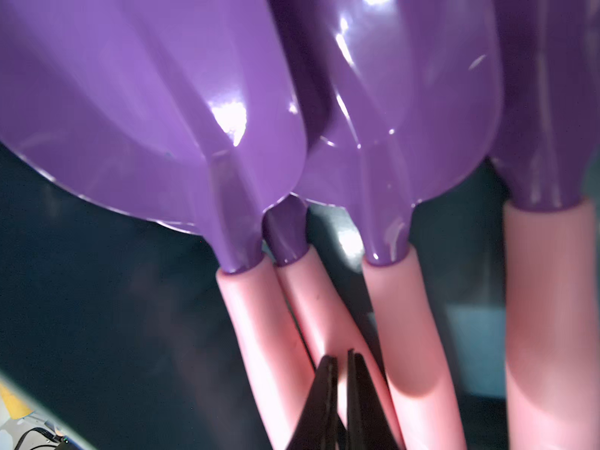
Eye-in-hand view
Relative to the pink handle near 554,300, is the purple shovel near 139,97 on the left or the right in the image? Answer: Left.
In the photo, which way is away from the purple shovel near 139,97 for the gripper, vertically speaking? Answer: Down.
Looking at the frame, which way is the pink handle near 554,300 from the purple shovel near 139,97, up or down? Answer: Down.
